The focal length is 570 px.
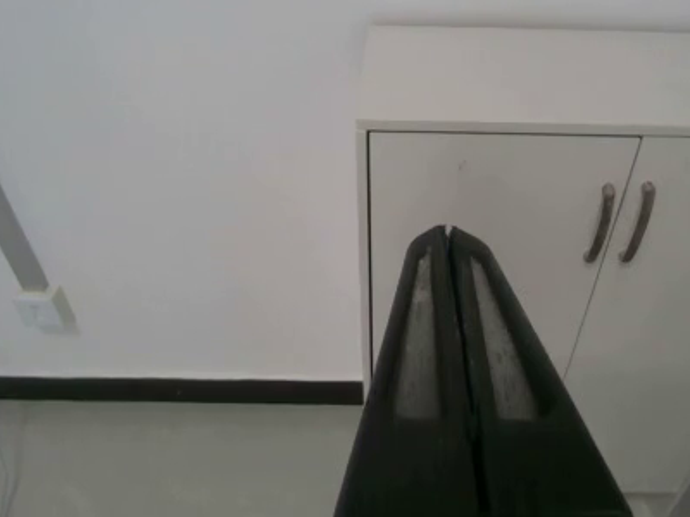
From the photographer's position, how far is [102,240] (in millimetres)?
1003

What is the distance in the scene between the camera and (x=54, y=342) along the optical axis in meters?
1.172

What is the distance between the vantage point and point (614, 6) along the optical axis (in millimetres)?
709

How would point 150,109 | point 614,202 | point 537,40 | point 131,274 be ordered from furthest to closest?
point 131,274 > point 150,109 > point 537,40 > point 614,202

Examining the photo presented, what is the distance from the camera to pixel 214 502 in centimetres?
109.3

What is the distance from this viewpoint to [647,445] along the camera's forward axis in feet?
2.694

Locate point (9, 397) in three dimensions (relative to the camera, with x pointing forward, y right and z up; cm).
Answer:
(127.3, -70.8, -29.6)

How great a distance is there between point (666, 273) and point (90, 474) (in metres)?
1.093

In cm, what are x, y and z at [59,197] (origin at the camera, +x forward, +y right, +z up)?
(95.4, -45.1, 9.7)

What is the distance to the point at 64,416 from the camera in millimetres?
1242

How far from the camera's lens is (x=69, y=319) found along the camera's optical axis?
1.125 meters

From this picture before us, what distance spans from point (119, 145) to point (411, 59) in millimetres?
482

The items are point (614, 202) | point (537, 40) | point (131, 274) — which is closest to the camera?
point (614, 202)

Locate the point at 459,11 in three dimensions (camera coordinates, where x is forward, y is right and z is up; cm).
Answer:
(73.0, 14.9, 32.0)

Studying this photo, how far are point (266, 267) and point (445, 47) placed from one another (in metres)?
0.508

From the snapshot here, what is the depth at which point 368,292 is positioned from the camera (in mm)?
634

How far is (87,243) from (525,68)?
2.520 ft

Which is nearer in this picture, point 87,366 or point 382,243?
point 382,243

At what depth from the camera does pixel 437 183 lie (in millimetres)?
547

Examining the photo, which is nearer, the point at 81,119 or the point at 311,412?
the point at 81,119

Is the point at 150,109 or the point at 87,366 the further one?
the point at 87,366

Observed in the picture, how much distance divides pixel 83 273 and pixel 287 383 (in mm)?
437

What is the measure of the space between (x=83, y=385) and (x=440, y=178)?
3.272 ft
